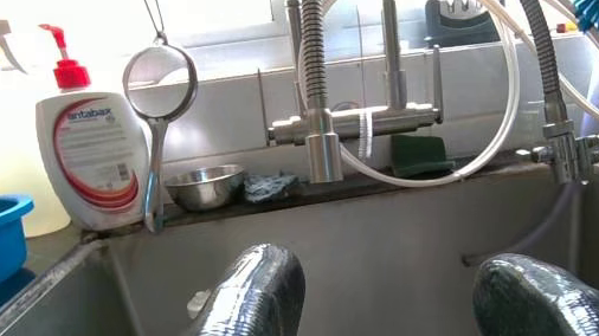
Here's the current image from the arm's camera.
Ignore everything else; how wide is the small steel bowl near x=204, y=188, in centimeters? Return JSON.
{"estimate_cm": 7.6}
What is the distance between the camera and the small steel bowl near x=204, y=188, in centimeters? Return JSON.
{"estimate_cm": 47.9}
